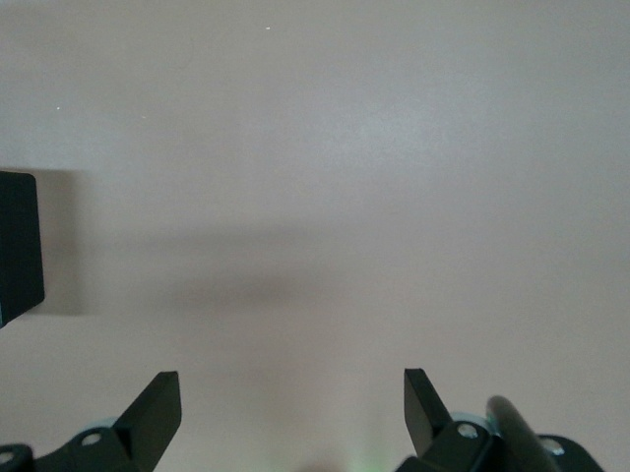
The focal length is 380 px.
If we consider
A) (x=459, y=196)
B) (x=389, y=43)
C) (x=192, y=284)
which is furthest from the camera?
(x=192, y=284)

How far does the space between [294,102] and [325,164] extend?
0.107 metres

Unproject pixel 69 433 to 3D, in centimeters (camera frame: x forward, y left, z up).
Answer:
(71.0, 46.7, -36.9)

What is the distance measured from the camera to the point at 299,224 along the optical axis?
2.059 feet

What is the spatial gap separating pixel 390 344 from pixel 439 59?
469mm

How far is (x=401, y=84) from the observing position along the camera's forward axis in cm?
58.4

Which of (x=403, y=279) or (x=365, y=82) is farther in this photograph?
(x=403, y=279)

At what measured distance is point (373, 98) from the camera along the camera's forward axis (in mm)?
589

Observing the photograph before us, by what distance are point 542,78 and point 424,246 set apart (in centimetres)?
31.2

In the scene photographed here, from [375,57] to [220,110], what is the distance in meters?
0.253

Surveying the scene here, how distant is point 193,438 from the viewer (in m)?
0.704

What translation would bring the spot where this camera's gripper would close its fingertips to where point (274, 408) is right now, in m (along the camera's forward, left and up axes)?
(0.524, 0.068, -0.251)

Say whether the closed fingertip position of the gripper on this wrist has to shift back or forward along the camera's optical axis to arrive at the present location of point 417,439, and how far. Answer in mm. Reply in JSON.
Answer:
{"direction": "back", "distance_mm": 36}

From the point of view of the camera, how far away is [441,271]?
63.5 cm

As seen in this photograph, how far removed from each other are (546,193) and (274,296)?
0.476 metres

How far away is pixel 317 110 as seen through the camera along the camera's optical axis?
23.42 inches

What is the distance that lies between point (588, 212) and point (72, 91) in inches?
33.47

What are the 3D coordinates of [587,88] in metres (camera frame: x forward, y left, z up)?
(0.577, -0.412, 0.228)

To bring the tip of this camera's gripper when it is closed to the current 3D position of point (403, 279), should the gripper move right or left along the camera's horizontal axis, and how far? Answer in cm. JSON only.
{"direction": "right", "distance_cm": 15.4}

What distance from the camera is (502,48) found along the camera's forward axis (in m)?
0.571

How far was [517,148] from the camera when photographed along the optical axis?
596 millimetres

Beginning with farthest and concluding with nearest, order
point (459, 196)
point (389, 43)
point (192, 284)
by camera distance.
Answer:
1. point (192, 284)
2. point (459, 196)
3. point (389, 43)

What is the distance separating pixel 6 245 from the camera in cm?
55.3

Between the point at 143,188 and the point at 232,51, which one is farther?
the point at 143,188

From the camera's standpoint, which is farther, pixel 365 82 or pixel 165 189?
pixel 165 189

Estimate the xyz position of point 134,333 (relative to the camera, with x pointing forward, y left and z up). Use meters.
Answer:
(0.671, 0.325, -0.171)

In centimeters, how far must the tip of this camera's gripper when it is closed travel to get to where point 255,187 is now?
48.5
